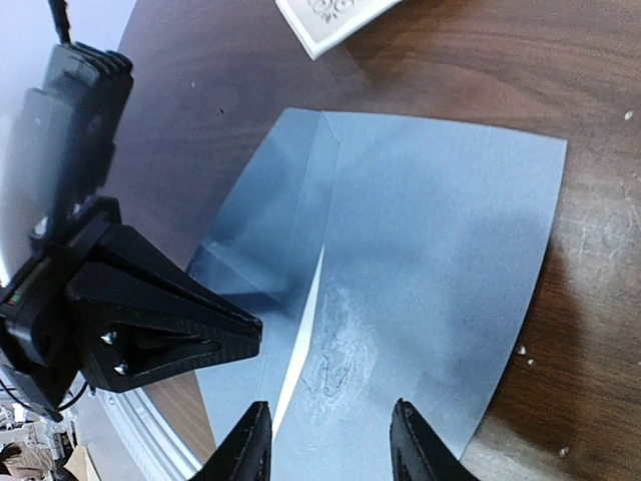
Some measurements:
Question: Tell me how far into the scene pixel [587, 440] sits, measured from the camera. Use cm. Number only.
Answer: 7.9

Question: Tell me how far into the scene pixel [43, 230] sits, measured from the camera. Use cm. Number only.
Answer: 10.0

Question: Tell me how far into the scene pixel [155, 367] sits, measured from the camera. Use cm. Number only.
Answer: 12.9

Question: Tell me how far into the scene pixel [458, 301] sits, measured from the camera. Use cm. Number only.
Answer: 11.4

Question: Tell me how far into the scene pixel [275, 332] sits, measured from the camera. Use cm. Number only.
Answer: 16.8

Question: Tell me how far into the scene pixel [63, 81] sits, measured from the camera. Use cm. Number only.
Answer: 6.4

